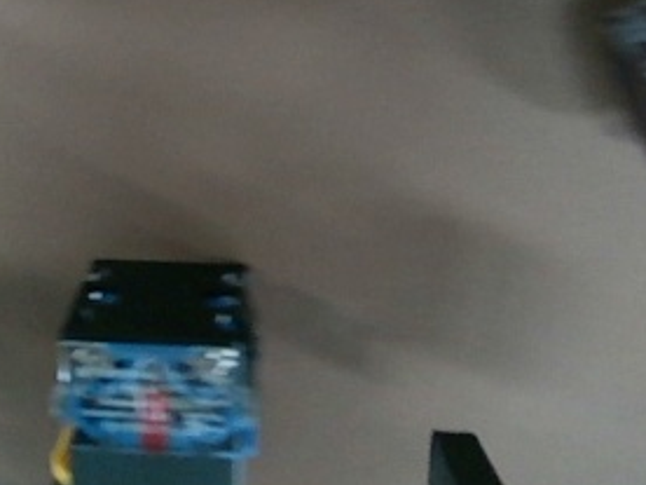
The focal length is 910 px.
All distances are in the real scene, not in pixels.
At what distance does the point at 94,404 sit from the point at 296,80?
0.229ft

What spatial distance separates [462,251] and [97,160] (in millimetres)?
74

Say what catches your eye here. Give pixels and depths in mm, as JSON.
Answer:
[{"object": "red button", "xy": [155, 458], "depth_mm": 173}]

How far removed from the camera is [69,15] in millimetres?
158

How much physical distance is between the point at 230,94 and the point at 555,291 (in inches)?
3.01

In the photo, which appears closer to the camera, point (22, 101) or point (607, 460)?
point (22, 101)

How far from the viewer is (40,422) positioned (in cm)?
20.5

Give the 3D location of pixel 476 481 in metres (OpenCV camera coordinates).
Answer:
(0.021, 0.034, 0.138)

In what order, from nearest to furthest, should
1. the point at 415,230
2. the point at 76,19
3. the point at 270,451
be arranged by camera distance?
the point at 76,19
the point at 415,230
the point at 270,451

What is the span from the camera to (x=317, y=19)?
15.9 cm

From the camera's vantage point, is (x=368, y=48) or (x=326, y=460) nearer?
(x=368, y=48)

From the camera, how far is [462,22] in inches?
6.30

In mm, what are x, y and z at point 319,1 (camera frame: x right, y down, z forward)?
(-1, -43, 158)

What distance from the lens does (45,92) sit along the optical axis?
165 mm

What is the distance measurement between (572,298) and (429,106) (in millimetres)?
51

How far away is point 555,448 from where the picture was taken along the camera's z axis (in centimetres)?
20.9

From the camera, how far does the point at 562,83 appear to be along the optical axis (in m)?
0.166

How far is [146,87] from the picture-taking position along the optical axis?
16.5 centimetres
